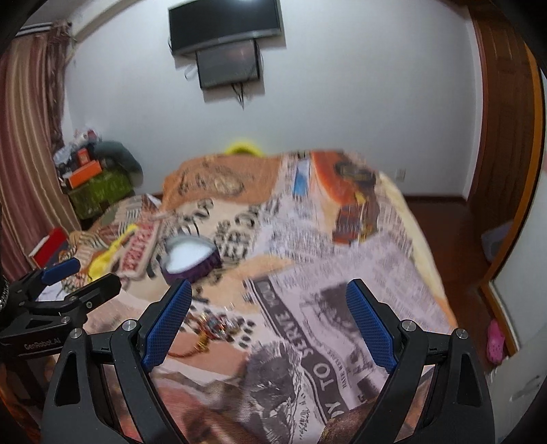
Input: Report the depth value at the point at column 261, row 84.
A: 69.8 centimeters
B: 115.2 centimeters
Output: B: 115.2 centimeters
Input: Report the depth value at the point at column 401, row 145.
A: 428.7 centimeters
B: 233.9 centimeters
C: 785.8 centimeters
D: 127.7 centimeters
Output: D: 127.7 centimeters
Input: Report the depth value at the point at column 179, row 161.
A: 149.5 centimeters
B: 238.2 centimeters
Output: A: 149.5 centimeters
